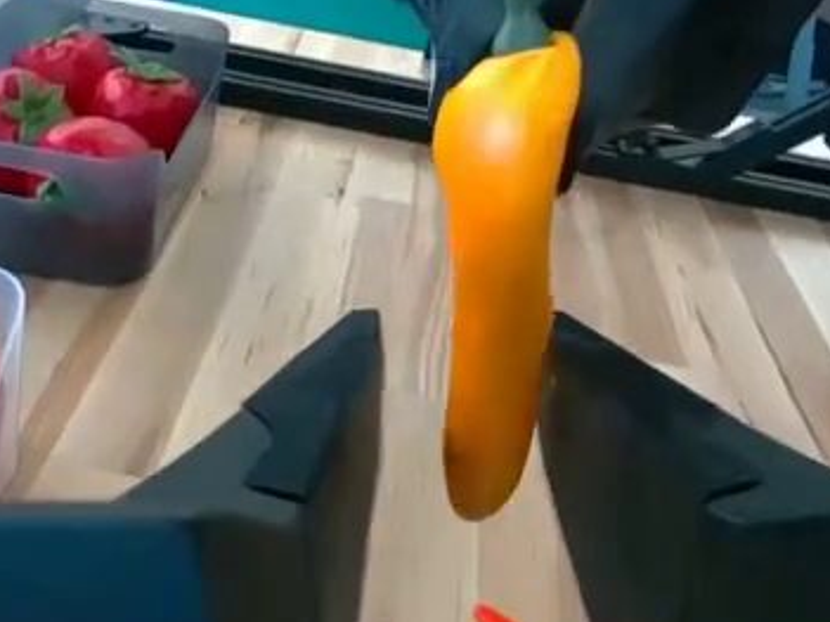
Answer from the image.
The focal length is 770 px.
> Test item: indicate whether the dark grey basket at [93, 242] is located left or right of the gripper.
For the dark grey basket at [93, 242], it's left.
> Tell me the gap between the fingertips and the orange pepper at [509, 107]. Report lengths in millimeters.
My estimate: 45 mm.
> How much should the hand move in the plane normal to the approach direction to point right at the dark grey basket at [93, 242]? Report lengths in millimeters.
Go 162 mm to the left and 87 mm down.
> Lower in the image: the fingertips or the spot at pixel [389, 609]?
The spot at pixel [389, 609] is lower in the image.
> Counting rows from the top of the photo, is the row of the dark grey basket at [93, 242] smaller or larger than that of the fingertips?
The row number is smaller for the dark grey basket at [93, 242].
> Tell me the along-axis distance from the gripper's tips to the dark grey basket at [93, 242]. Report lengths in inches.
10.2 in from the fingertips.
